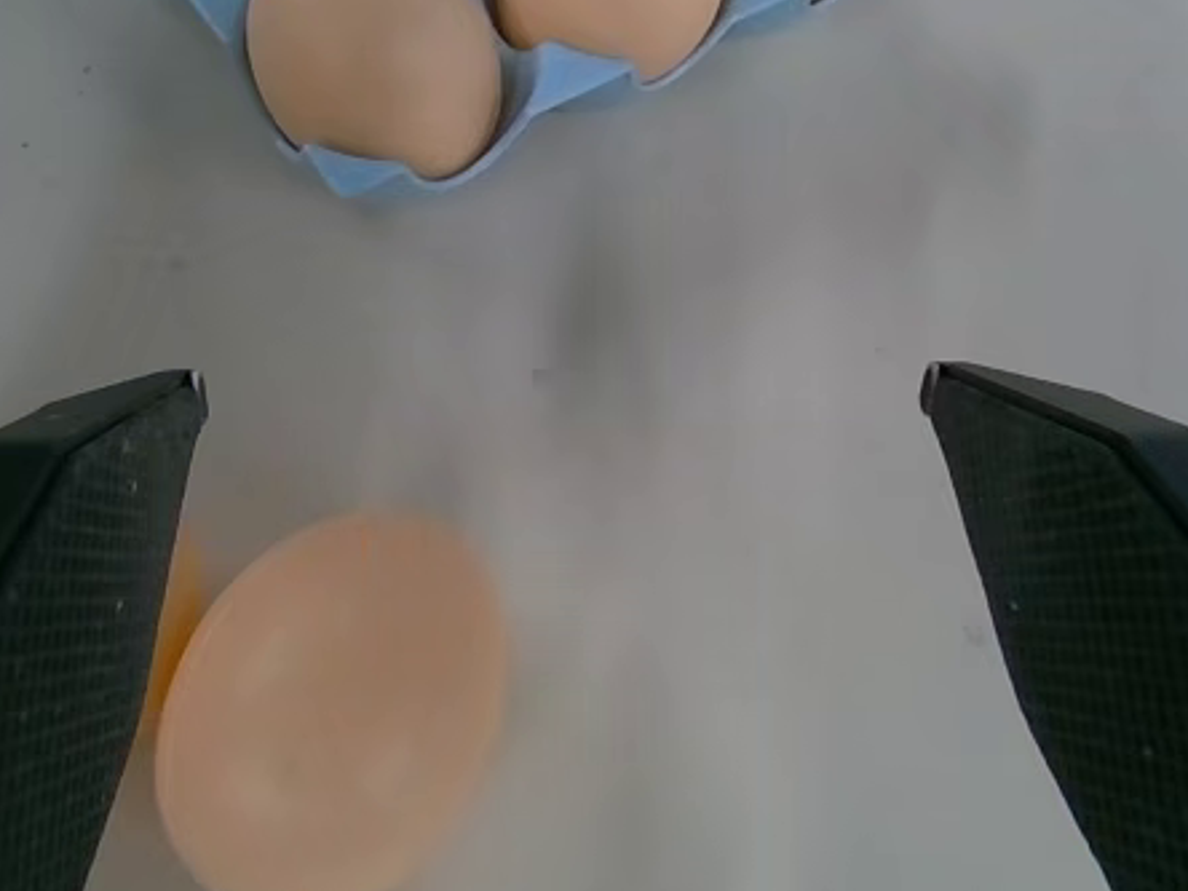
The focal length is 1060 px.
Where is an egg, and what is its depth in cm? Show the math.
Pixel: (333, 713)
Opposite edges: (186, 658), (483, 772)
Size in the image = √((483 − 186)² + (772 − 658)²) = 318 px
Actual size ≈ 4.0 cm
Depth = focal length × actual size / size in the image = 1060 × 4.0 / 318 = 13.3 cm
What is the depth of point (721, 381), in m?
0.195
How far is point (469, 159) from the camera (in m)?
0.193
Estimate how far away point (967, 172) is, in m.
0.234
